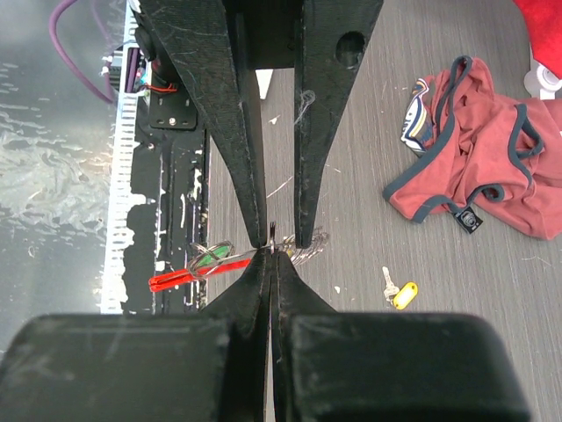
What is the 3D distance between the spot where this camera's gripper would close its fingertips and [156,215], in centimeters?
37.9

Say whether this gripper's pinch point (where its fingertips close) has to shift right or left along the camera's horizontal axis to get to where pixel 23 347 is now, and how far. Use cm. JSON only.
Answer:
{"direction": "left", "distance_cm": 2.2}

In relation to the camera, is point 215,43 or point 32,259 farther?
point 32,259

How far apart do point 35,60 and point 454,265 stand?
71.4 centimetres

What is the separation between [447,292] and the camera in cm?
53.4

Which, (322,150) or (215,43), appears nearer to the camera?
(215,43)

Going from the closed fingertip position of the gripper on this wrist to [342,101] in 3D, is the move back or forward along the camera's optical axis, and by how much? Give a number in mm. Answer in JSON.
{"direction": "back", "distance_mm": 47}

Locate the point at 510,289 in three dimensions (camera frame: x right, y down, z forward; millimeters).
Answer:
(378, 120, 551)

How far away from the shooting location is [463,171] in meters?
0.540

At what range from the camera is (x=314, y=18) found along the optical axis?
85mm

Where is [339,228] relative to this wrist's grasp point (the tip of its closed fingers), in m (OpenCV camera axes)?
(0.099, 0.002, 0.379)

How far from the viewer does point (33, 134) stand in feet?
1.592

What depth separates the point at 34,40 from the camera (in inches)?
20.25

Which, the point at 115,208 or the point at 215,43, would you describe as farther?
the point at 115,208

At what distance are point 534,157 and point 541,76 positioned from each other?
0.570 feet

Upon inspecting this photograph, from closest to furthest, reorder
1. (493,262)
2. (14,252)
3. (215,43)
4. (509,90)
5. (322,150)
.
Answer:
(215,43) → (322,150) → (14,252) → (493,262) → (509,90)

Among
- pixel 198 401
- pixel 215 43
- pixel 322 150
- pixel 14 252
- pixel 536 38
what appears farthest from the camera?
pixel 536 38

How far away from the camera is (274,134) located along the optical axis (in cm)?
54.4

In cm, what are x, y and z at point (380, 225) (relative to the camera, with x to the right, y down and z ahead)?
(16.3, 1.7, 54.0)

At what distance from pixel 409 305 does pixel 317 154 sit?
0.475 meters

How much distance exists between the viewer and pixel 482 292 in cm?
54.3

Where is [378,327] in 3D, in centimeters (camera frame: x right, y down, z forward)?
(1.0, 1.1, 3.4)

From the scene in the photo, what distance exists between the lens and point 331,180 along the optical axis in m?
0.543

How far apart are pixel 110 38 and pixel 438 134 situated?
544mm

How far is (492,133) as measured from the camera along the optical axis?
538 mm

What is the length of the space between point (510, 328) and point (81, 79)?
2.507 feet

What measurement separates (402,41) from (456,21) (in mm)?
127
